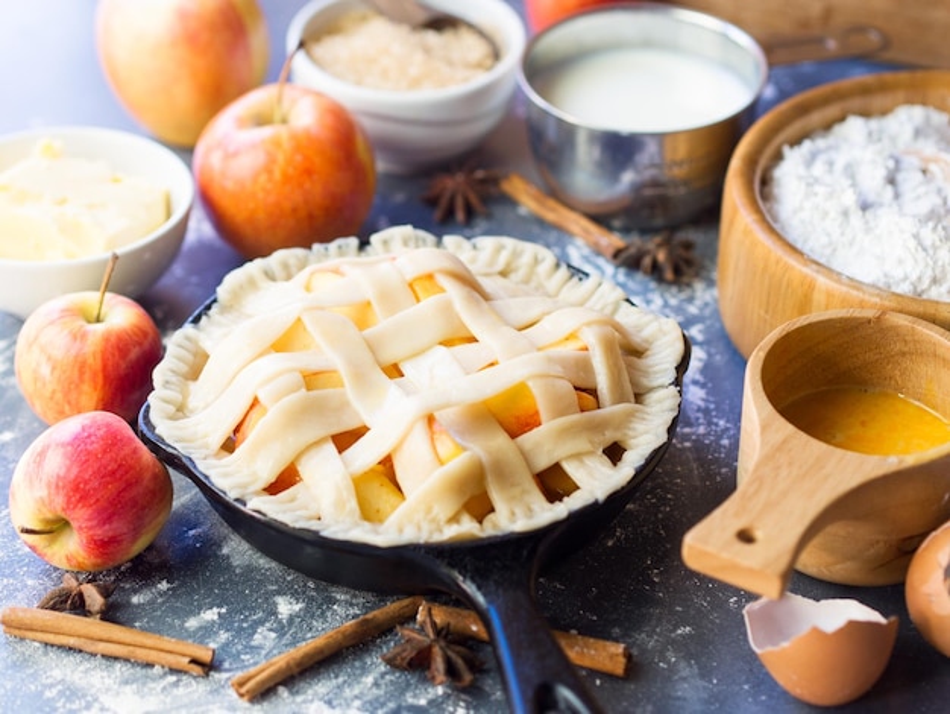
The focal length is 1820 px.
In real life, the apple pie at pixel (418, 386) is about 7 inches long.
Out of the green-red apple at pixel (284, 170) and the scoop handle at pixel (776, 509), the one further from the camera is the green-red apple.
